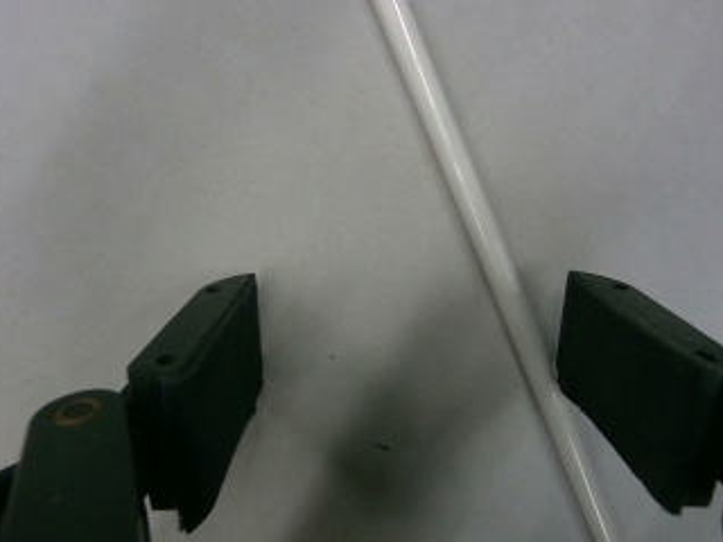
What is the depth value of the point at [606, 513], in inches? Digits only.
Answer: 4.3
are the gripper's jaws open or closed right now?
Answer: the jaws are open, with a wide gap between them.
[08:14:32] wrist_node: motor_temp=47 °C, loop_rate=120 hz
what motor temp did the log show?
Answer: the log showed a motor temp of 47 °c.
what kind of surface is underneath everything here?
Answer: it's a plain, pale grey or whitish surface with a few small dark specks.
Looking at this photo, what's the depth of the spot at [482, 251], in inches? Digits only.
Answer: 4.3
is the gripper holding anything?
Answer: no, it isn't gripping anything
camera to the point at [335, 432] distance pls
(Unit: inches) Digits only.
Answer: 4.2
